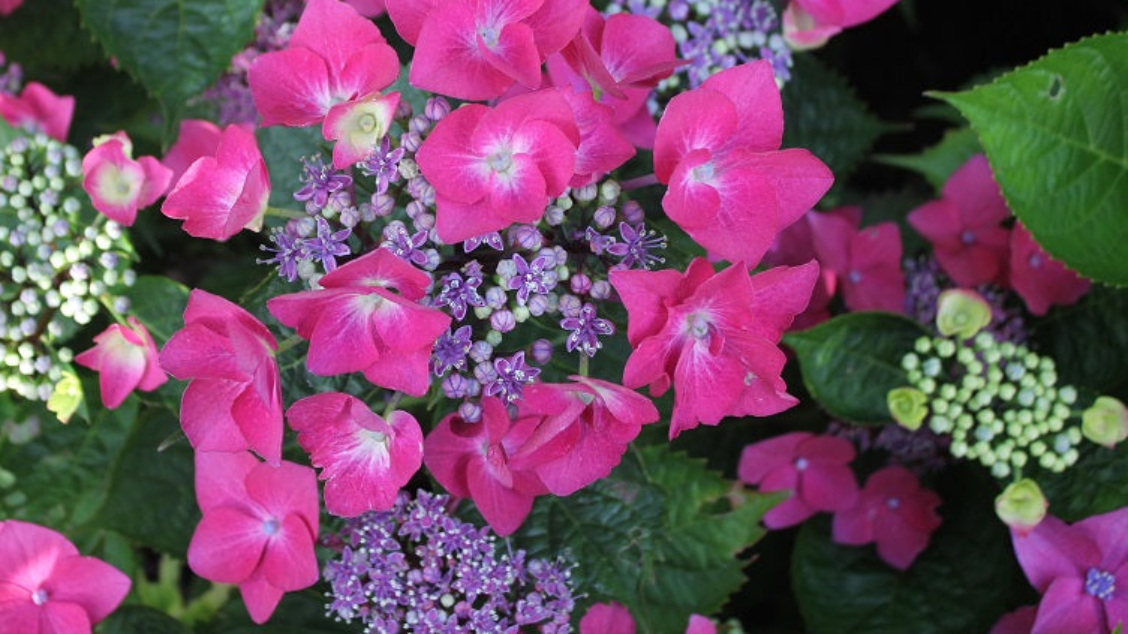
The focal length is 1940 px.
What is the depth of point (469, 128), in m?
0.423
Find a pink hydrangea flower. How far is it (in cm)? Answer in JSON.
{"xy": [712, 337], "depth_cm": 42.7}
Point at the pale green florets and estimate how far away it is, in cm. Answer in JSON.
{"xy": [14, 264], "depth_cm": 51.6}
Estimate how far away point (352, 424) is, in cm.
44.1
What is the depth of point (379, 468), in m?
0.443
